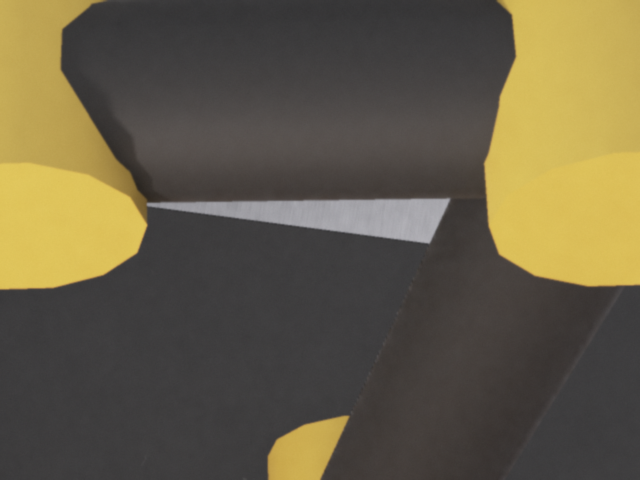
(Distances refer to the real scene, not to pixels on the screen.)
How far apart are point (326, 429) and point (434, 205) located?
1123mm

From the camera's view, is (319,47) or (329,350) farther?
(329,350)

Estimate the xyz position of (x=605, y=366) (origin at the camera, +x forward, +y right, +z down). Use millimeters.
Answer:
(1578, 169, 75)

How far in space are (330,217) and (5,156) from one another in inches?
59.81

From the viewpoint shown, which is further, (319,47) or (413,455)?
(413,455)

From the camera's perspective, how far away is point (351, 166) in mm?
1004

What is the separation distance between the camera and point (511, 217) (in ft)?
3.193

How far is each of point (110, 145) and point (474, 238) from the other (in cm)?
15.5

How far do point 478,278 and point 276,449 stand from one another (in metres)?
0.369

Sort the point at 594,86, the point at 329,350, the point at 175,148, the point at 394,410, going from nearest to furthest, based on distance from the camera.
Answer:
1. the point at 594,86
2. the point at 175,148
3. the point at 394,410
4. the point at 329,350

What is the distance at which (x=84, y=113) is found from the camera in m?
1.018

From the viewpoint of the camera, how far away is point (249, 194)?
1.032 meters

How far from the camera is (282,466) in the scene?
1419 mm

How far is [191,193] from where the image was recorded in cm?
103.5

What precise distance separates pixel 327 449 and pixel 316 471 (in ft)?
0.043

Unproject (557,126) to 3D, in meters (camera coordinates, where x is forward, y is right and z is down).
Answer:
(0.948, 0.084, -0.040)

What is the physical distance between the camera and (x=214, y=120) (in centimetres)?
100.6

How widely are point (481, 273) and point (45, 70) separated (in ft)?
0.645

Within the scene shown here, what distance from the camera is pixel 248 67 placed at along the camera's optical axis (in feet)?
3.288

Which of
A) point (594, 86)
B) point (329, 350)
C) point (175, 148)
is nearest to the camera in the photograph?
point (594, 86)

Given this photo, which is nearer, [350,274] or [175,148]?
[175,148]

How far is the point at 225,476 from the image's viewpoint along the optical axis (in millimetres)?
1548

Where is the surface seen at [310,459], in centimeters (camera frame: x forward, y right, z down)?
(140.3, -0.5, 11.5)
